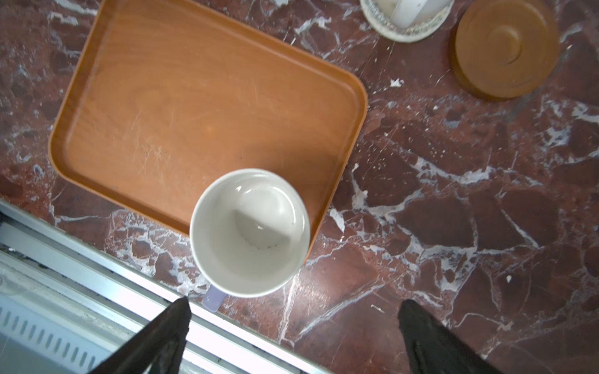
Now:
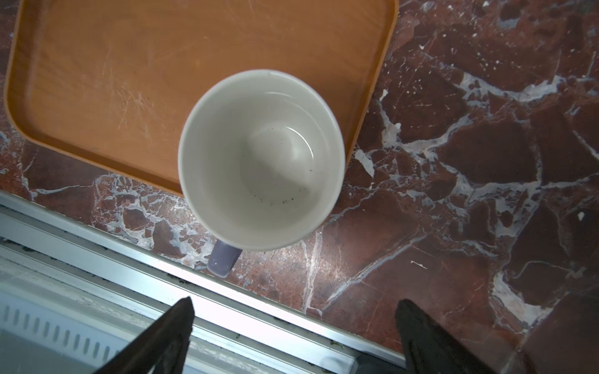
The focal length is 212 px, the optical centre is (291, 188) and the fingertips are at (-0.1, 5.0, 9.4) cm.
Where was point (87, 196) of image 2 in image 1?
[103, 226]
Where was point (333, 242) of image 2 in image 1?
[307, 283]
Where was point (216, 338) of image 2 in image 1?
[200, 360]
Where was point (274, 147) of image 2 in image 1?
[264, 203]
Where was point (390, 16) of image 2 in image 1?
[361, 110]
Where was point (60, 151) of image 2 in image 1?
[85, 187]
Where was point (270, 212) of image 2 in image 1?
[257, 255]
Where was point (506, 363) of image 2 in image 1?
out of view
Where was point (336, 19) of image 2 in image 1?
[321, 107]
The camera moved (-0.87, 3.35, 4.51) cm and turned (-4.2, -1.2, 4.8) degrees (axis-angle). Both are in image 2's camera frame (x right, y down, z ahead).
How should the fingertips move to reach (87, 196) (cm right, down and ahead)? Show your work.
Match in image 1: (103, 226)
Lens distortion: small
With the camera's turn undone = (103, 226) rotated by (4.2, 1.2, -4.8) degrees = (116, 225)
Parallax in x = 116 - 87 = 29 px
Pixels from centre = 116 - 291 = -175 px
Depth = (focal length · move right - pixels from centre · move ahead) / parallax = (212 · (-0.87) - (-175) · 4.51) / 29 = (-184.44 - (-789.25)) / 29 = 604.81 / 29 = 20.9 cm
Right of the camera = (x - centre x) · depth / focal length = (87 - 291) · 20.9 / 212 = -20.1 cm
Down from the camera = (y - centre y) · depth / focal length = (196 - 188) · 20.9 / 212 = 0.8 cm
From the fingertips = (right, down, depth) - fingertips = (-20.1, 0.8, 20.9) - (-0.1, 5.0, 9.4) = (-20.0, -4.2, 11.5) cm
Between the fingers? no
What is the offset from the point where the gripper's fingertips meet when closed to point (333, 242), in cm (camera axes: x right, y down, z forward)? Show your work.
Match in image 1: (307, 283)
Lens distortion: small, but non-square pixels can throw off triangulation
Estimated depth ≈ 20.3 cm
Right of the camera ≈ 4.0 cm
Down from the camera ≈ 4.9 cm
From the fingertips = (right, down, depth) - fingertips = (4.0, 4.9, 20.3) - (-0.1, 5.0, 9.4) = (4.1, -0.1, 10.9) cm
Between the fingers? no
